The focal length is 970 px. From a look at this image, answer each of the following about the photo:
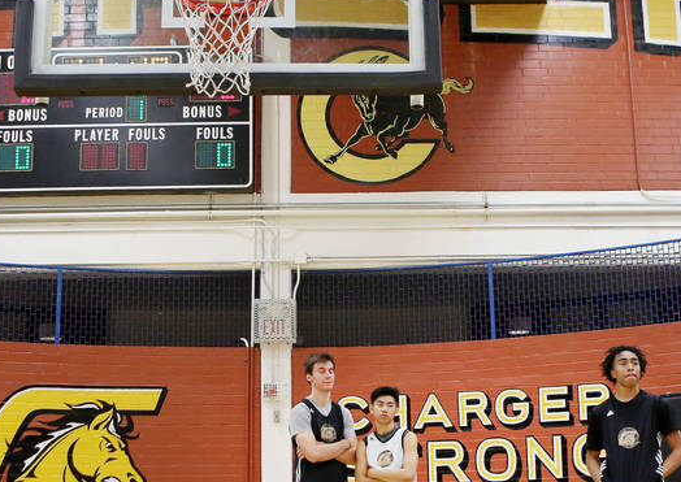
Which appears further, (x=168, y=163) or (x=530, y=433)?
(x=168, y=163)

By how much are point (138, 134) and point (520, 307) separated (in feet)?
12.4

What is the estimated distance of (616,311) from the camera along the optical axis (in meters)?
7.79

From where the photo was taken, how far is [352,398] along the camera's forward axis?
8030mm

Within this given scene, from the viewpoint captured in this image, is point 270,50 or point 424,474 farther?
point 270,50

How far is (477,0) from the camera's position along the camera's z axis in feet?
30.8

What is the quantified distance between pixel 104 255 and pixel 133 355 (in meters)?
1.12

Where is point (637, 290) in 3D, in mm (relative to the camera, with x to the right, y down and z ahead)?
(2411, 402, 7798)

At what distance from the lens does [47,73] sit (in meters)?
6.16

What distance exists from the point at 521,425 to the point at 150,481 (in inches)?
120

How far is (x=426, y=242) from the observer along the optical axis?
346 inches

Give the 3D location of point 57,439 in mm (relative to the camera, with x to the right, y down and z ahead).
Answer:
(-2276, 1606, 7836)

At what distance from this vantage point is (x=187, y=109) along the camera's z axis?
29.9 feet

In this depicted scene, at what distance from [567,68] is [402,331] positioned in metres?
3.00

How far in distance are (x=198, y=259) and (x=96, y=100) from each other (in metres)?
1.74

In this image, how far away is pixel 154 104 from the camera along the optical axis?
29.8 ft

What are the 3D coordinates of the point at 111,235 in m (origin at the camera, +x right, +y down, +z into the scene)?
(-2.06, -0.04, 8.87)

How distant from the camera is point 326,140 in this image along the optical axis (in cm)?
910

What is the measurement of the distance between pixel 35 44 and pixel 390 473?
3464 mm

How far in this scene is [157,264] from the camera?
878cm
